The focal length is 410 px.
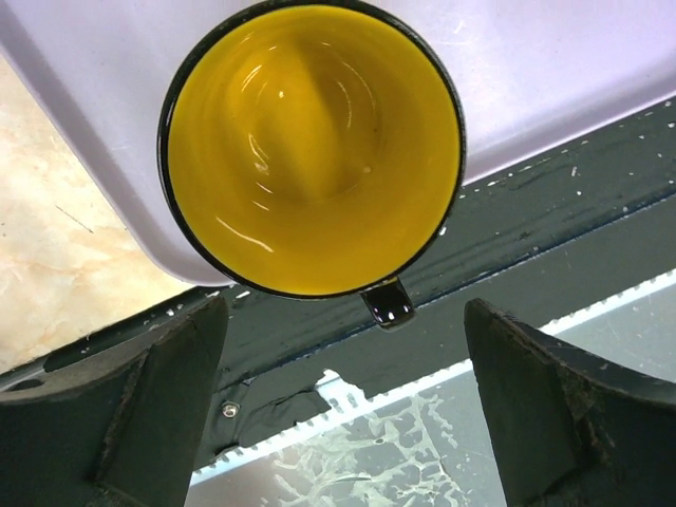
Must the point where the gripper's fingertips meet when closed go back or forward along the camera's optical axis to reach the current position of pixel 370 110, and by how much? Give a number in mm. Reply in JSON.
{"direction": "forward", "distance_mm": 32}

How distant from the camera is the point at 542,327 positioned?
26.3cm

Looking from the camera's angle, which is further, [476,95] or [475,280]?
[475,280]

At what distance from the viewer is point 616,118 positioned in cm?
20.4

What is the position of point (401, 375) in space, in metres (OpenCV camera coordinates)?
(0.038, 0.078, 0.265)

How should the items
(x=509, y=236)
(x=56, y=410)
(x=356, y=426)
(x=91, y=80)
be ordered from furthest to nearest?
(x=356, y=426), (x=509, y=236), (x=91, y=80), (x=56, y=410)

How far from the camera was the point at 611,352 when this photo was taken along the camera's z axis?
28.3 cm

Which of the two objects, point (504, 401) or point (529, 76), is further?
point (529, 76)

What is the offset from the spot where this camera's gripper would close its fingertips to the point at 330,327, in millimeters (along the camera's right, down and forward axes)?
(-9, 25, 97)

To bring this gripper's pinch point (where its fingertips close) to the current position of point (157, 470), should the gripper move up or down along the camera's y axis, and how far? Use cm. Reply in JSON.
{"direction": "down", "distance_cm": 3.2}

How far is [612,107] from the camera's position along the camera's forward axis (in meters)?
0.206

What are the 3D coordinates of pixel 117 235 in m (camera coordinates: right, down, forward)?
(-0.114, -0.010, 0.208)

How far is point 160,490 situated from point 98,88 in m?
0.163

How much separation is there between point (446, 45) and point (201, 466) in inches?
11.55

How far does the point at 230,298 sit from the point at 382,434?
5.77 inches

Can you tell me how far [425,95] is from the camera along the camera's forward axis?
128mm

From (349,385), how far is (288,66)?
0.188m

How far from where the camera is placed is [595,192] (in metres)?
0.229

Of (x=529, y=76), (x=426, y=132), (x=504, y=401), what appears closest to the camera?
(x=504, y=401)

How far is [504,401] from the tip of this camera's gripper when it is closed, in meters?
0.061

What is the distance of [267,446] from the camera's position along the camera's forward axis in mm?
277

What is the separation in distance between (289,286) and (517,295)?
16.9cm

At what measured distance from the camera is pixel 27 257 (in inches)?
8.13

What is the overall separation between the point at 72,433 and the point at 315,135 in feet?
0.494

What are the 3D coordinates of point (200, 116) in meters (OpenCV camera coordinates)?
(-0.047, -0.045, 0.135)

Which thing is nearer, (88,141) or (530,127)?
(88,141)

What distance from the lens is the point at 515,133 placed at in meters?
0.209
